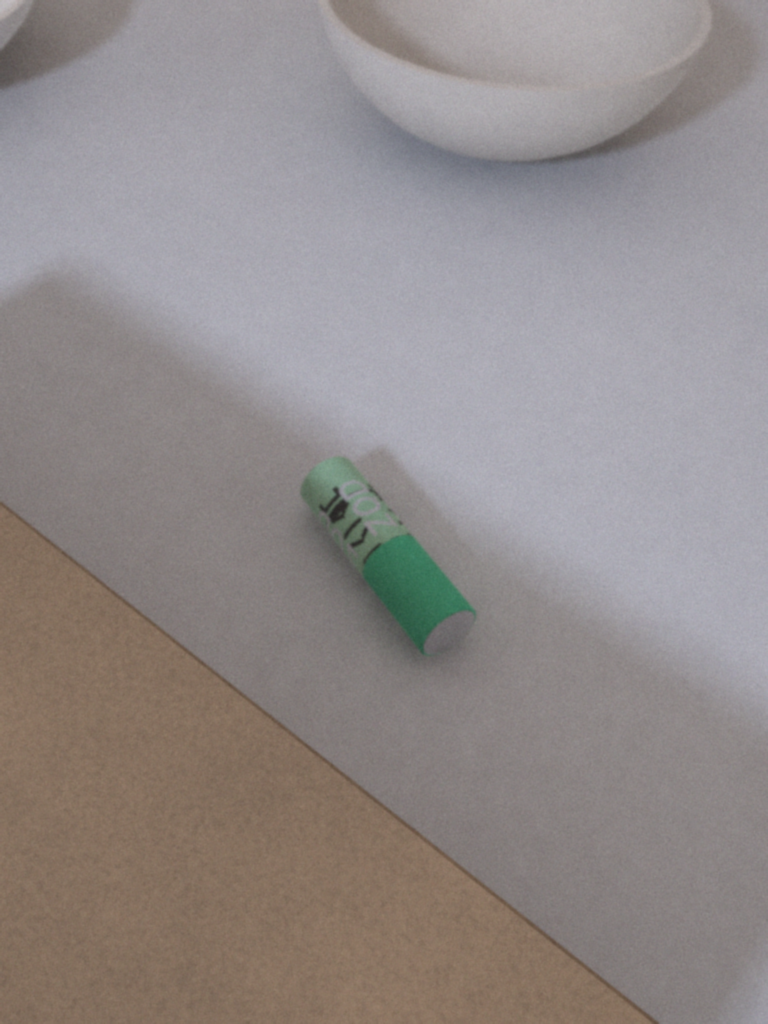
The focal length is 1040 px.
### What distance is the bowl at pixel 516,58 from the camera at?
15.1 inches.

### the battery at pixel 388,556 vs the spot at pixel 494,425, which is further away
The spot at pixel 494,425.

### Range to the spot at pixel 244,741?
5.4 inches.

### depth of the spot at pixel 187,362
10.9 inches.

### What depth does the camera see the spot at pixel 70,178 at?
13.0 inches.

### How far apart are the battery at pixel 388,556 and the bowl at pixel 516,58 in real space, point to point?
9.7 inches.

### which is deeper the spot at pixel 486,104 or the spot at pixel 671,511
The spot at pixel 486,104.

